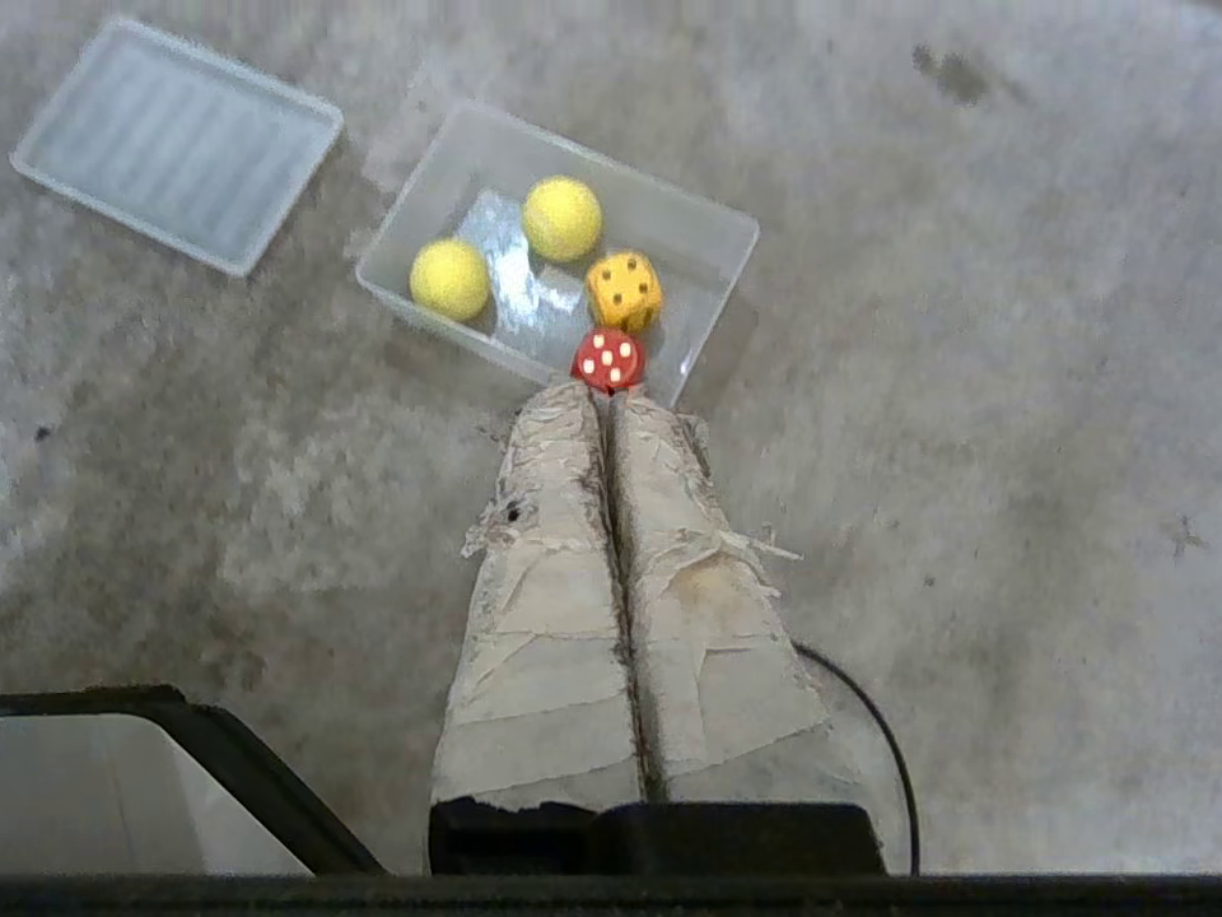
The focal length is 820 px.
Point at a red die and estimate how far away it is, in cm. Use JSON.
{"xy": [609, 364], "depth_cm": 62.0}
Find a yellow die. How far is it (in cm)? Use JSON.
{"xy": [625, 291], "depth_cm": 63.5}
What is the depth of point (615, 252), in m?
0.686
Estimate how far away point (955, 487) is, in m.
0.633
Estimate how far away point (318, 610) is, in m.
0.650
